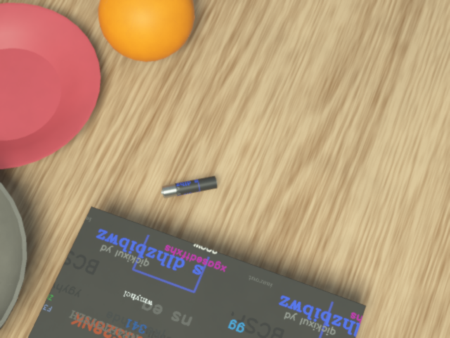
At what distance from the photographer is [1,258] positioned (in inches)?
30.79

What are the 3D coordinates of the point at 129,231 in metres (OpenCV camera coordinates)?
(-0.072, 0.046, 0.761)

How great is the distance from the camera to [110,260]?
0.751 meters

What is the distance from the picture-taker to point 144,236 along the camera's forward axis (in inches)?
29.91

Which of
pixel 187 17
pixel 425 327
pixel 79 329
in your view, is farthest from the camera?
pixel 187 17

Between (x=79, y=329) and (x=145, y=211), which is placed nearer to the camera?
(x=79, y=329)

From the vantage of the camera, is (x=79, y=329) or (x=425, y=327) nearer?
(x=79, y=329)

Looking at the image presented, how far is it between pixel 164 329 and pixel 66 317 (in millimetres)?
71

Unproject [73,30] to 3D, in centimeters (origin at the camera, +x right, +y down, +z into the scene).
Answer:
(-12.9, -11.8, 87.0)

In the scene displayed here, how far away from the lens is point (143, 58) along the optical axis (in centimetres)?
84.8

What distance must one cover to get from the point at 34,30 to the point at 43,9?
0.020 metres

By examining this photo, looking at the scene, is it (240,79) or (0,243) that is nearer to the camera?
(0,243)

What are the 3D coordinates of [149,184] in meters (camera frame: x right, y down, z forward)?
(-0.061, 0.012, 0.829)

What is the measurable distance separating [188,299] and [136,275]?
0.139 ft

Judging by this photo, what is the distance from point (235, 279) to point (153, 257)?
6.3 centimetres

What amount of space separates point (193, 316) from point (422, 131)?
26.1 centimetres

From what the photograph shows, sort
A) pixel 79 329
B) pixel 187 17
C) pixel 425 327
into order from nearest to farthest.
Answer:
pixel 79 329 → pixel 425 327 → pixel 187 17

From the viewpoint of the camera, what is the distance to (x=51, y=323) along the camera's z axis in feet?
2.395

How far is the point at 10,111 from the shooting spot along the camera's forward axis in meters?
0.854

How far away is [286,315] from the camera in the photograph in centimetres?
73.3

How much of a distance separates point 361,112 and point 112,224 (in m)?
0.238

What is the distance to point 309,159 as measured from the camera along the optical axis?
840 mm

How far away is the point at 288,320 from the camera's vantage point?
73.2cm
